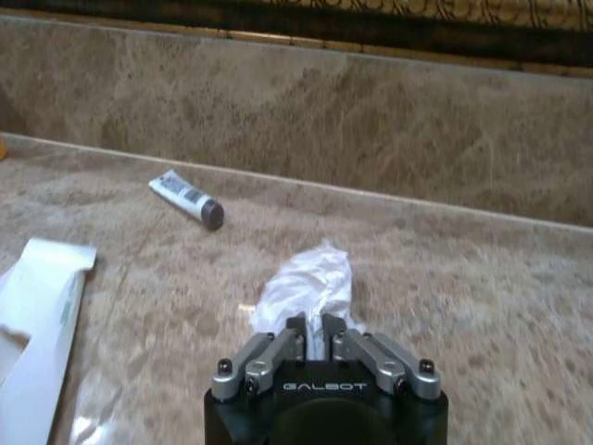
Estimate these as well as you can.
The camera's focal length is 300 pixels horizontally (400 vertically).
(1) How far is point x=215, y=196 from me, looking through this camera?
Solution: 373 mm
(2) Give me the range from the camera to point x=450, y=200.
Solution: 373 mm
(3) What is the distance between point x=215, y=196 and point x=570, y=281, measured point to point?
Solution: 394 mm
